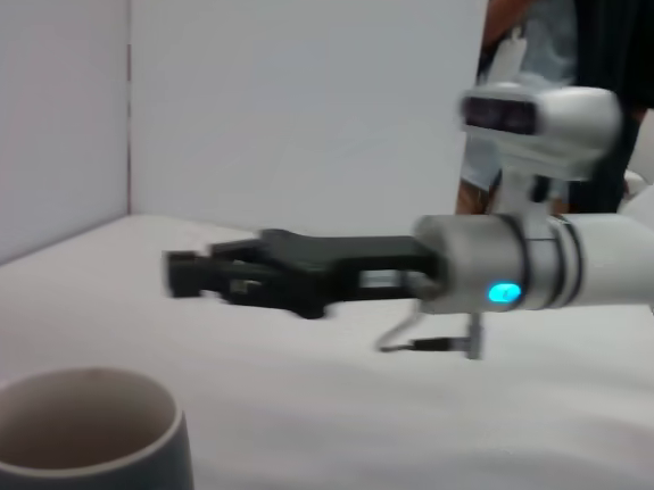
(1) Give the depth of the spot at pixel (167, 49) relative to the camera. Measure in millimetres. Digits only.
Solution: 778
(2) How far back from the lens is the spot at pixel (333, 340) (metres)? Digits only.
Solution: 0.557
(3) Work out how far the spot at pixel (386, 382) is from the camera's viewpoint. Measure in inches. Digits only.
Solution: 19.6
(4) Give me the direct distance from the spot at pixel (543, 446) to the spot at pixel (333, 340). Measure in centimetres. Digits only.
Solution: 18.3
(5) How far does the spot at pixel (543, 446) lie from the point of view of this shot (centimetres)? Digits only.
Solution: 43.7
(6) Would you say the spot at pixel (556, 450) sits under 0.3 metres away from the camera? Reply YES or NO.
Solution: NO
